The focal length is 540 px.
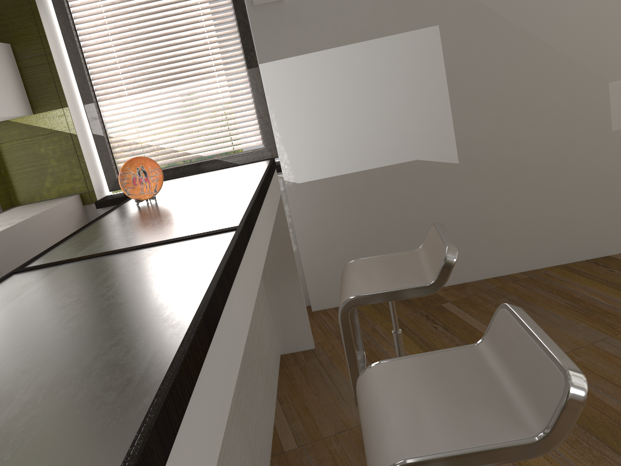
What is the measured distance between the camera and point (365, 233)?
3.53 meters

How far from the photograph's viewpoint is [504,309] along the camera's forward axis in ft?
4.36

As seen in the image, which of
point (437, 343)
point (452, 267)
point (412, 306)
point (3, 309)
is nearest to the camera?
point (3, 309)

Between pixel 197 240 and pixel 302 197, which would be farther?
pixel 302 197

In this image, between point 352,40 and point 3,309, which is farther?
point 352,40

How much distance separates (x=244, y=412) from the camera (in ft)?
6.42

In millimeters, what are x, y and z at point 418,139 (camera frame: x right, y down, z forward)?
(674, -583, 3368)

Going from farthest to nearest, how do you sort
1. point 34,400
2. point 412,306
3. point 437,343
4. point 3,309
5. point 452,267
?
1. point 412,306
2. point 437,343
3. point 452,267
4. point 3,309
5. point 34,400

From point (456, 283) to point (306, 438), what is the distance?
171 cm

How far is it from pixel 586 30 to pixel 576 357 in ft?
6.41

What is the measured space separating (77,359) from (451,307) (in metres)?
2.78

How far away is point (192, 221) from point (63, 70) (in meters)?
2.36

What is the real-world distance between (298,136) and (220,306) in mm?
2456

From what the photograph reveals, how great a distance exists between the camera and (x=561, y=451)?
198 centimetres

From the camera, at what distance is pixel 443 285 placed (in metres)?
1.82

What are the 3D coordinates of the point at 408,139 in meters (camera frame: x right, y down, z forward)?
(0.61, -0.59, 3.37)

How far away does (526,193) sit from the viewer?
346 cm

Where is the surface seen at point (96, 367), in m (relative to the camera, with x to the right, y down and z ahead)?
(-0.31, 0.20, 0.78)

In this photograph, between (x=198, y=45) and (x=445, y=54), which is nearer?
(x=445, y=54)

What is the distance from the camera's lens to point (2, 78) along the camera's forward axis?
3.14 m

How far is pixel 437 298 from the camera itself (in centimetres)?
348

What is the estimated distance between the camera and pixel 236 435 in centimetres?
179

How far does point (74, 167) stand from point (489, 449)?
323 centimetres
